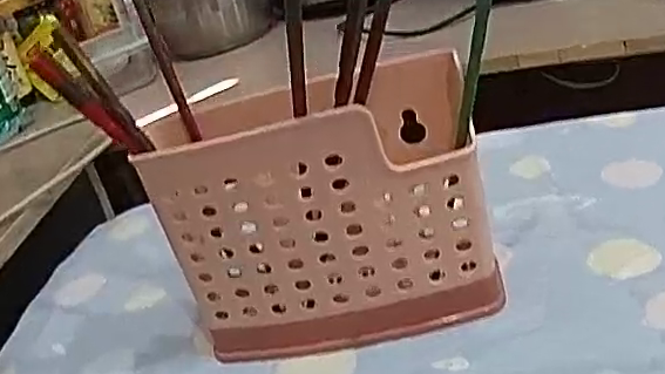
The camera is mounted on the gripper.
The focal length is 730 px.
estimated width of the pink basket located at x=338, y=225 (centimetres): 17.8
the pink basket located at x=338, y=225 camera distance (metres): 0.395
